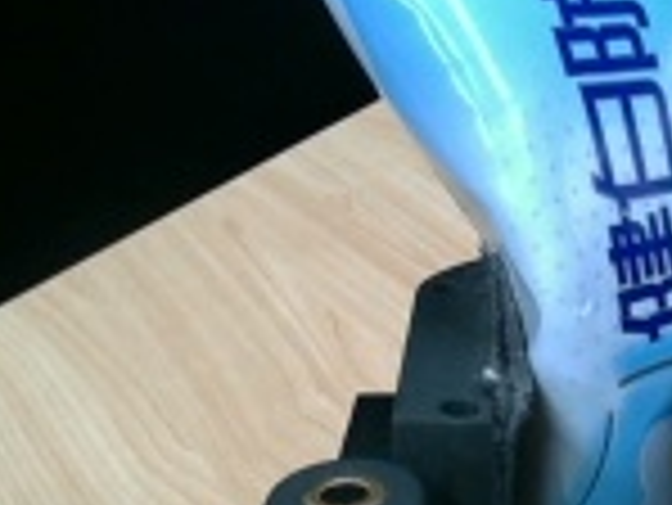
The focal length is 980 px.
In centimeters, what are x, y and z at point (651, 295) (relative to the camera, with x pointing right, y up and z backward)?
(2.7, -0.4, -8.2)

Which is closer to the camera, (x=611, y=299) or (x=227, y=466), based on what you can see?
(x=611, y=299)

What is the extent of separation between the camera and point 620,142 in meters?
0.08

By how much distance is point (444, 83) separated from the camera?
8.3cm

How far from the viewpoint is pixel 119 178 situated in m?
0.82

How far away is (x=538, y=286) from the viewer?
8.3cm

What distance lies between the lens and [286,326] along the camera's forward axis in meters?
0.51

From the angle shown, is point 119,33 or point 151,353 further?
point 119,33

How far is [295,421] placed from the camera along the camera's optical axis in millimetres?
457

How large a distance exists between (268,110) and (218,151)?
0.05 m

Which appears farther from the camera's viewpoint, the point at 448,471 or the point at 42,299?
the point at 42,299

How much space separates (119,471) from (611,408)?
0.41 meters

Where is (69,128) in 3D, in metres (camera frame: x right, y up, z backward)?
(-0.194, 0.091, -0.786)

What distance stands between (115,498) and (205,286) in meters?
0.14

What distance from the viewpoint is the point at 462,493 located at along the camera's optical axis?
76mm

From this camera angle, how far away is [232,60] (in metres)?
0.82

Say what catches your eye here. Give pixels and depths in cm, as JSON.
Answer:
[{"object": "tube", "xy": [579, 110], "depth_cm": 8.1}]

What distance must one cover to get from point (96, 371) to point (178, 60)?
352 millimetres
